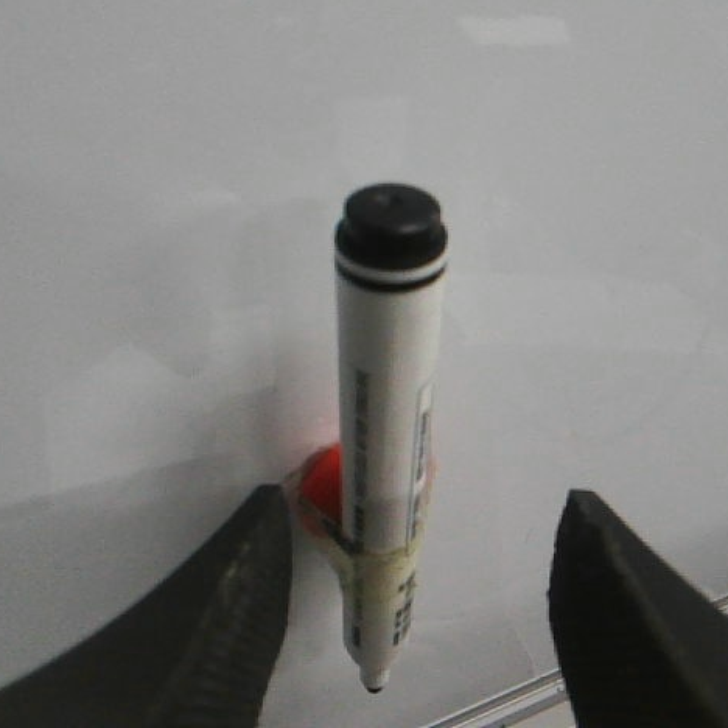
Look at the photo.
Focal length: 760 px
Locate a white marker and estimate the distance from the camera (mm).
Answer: (388, 431), 115 millimeters
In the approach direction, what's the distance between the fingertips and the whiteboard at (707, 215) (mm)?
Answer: 75 millimeters.
